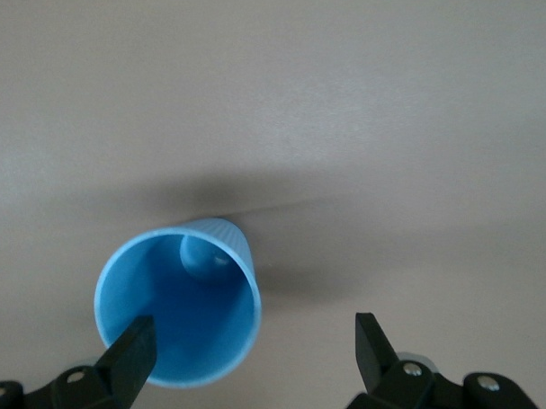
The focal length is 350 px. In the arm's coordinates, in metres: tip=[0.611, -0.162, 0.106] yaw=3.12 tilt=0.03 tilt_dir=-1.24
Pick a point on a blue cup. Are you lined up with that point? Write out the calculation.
Blue cup: pixel (187, 274)
Spot straight below the gripper: (257, 306)
Error right in the picture ≈ -0.063 m
Error up in the picture ≈ -0.014 m, ignoring height (the point only appears above the landing spot because of the viewpoint)
Picture right, in the arm's axes = (cos(yaw), sin(yaw)) = (cos(3.12), sin(3.12)) = (-1.000, 0.022)
Picture up, in the arm's axes = (-sin(yaw), cos(yaw)) = (-0.022, -1.000)
Move = error right × picture right + error up × picture up = -0.063 × (-1.000, 0.022) + (-0.014) × (-0.022, -1.000) = (0.063, 0.013) m
New position = tip + move = (0.611, -0.162) + (0.063, 0.013) = (0.674, -0.149) m
Distance to move = √(0.063² + 0.013²) = 0.064 m
Lined up (within 0.02 m)? 0.064 ≥ 0.02, so no
